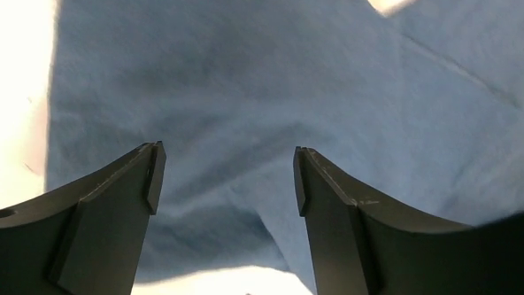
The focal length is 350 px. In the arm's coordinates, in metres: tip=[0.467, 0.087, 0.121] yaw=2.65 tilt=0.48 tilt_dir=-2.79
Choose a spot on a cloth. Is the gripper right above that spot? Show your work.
Cloth: at (218, 50)
Going straight down, the gripper lands at: (182, 64)
Error right in the picture ≈ 0.024 m
Error up in the picture ≈ 0.007 m
Picture right, in the arm's axes = (cos(yaw), sin(yaw)) = (cos(2.65), sin(2.65)) = (-0.882, 0.472)
Picture up, in the arm's axes = (-sin(yaw), cos(yaw)) = (-0.472, -0.882)
Move = error right · picture right + error up · picture up = 0.024 · (-0.882, 0.472) + 0.007 · (-0.472, -0.882) = (-0.024, 0.005) m
Goal = tip + move = (0.467, 0.087) + (-0.024, 0.005) = (0.443, 0.092) m
Distance to move = √((-0.024)² + 0.005²) = 0.025 m
Lined up (within 0.02 m)? 0.025 ≥ 0.02, so no
